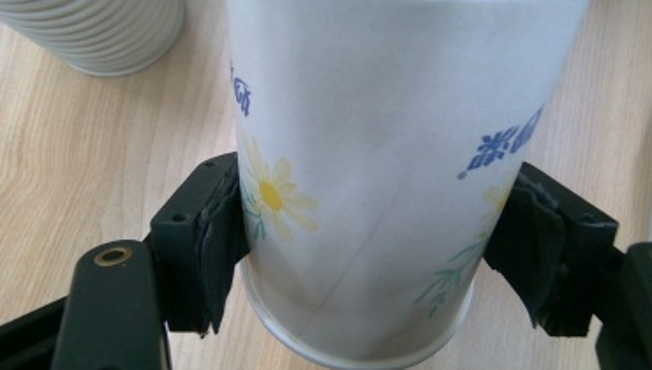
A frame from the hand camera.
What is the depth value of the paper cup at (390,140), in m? 0.055m
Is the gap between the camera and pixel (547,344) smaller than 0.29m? yes
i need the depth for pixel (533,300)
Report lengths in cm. 8.0cm
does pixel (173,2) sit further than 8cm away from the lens yes
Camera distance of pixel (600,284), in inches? 2.8in
